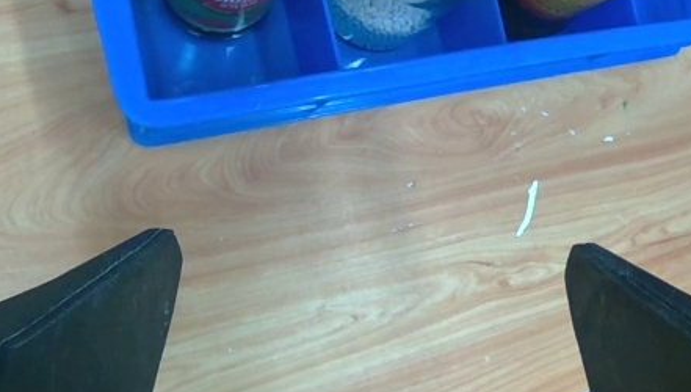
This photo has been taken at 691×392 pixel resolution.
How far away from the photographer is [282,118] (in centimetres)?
33.1

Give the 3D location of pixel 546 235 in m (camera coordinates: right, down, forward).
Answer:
(0.114, 0.022, 0.382)

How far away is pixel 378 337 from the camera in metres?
0.347

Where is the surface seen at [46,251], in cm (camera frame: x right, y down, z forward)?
(-13.1, 2.4, 30.3)

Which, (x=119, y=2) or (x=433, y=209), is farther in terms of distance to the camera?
(x=433, y=209)

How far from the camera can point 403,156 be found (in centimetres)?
35.8

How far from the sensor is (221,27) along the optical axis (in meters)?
0.303

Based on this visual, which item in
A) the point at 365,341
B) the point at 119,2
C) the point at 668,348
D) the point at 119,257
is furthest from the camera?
the point at 365,341

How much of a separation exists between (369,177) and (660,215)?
0.191 metres

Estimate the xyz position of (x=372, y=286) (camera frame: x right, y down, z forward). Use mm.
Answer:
(14, 46, 348)

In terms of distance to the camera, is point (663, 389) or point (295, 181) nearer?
point (663, 389)

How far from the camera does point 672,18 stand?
393 mm

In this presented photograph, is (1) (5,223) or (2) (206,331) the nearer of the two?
(1) (5,223)

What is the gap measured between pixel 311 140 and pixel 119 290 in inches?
8.99

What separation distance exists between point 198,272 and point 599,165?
0.783 feet

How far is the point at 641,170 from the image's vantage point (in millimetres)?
406

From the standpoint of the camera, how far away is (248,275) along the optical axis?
330mm

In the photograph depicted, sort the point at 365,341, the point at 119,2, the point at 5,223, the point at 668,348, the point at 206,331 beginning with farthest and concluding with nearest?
the point at 365,341, the point at 206,331, the point at 5,223, the point at 119,2, the point at 668,348

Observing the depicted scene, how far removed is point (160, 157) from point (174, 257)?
0.586ft

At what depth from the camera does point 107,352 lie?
11.5 centimetres

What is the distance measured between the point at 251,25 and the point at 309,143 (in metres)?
0.065

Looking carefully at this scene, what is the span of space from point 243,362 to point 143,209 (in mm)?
86

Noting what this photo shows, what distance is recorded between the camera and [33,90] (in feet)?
1.002
